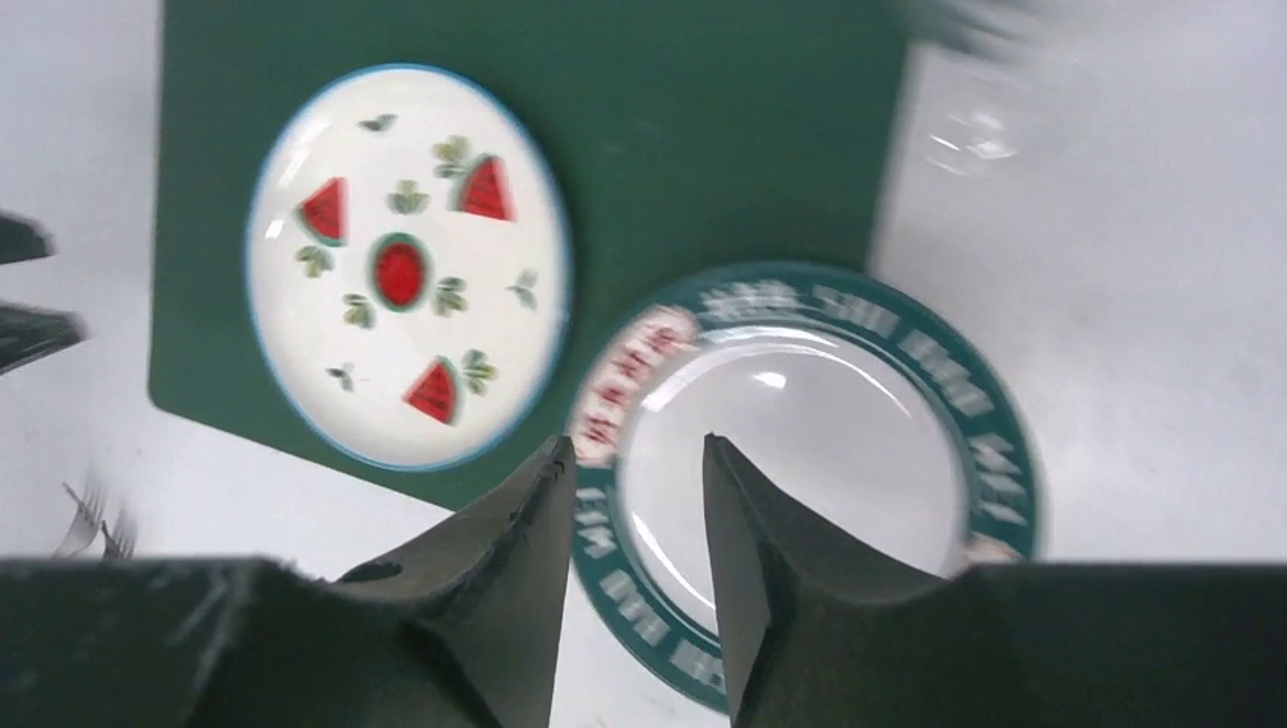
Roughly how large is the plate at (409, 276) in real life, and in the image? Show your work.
Actual span ≈ 20.6 cm
Opposite edges: (408, 65), (408, 469)
Span in pixels = 469 − 65 = 404 px
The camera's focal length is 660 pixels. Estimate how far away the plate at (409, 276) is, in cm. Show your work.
Distance from the camera = focal length × actual span / span in pixels = 660 × 20.6 / 404 = 33.7 cm
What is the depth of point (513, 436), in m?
0.34
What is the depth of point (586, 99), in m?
0.31
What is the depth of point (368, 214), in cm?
34.9
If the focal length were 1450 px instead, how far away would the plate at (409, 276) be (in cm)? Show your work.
Distance from the camera = focal length × actual span / span in pixels = 1450 × 20.6 / 404 = 73.9 cm
